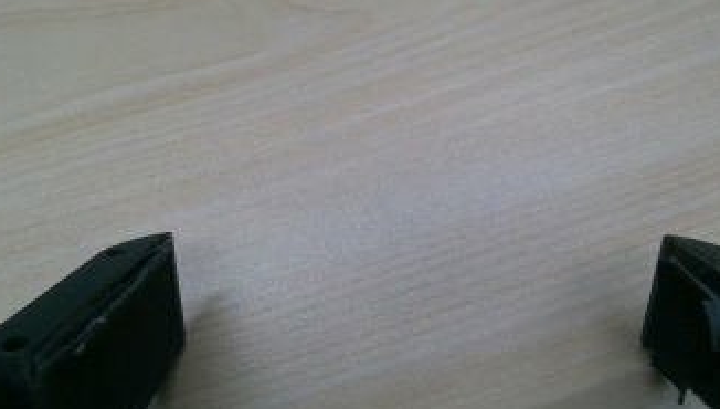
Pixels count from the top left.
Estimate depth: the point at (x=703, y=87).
13.0 cm
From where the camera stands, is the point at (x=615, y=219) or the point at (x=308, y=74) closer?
the point at (x=615, y=219)
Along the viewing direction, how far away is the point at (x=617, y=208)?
11.3 cm
